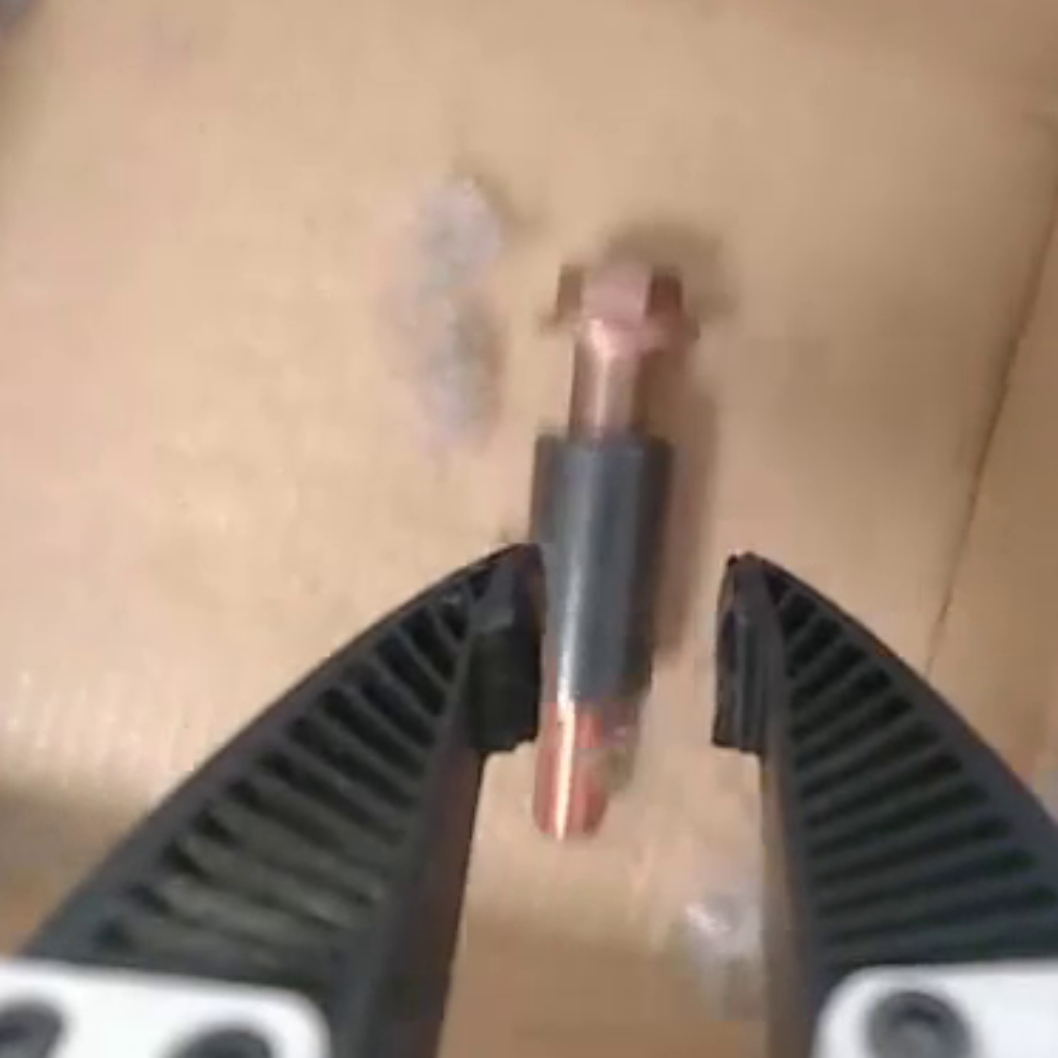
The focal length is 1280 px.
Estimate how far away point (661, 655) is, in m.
0.180
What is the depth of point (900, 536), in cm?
17.8
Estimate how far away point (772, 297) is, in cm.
17.5
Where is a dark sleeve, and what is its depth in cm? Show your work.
Position in the image: (598, 527)
Endpoints: (601, 439), (601, 698)
Size in the image = 698 − 439 = 259 px
Actual size ≈ 3.4 cm
Distance = focal length × actual size ÷ size in the image = 1280 × 3.4 ÷ 259 = 16.8 cm
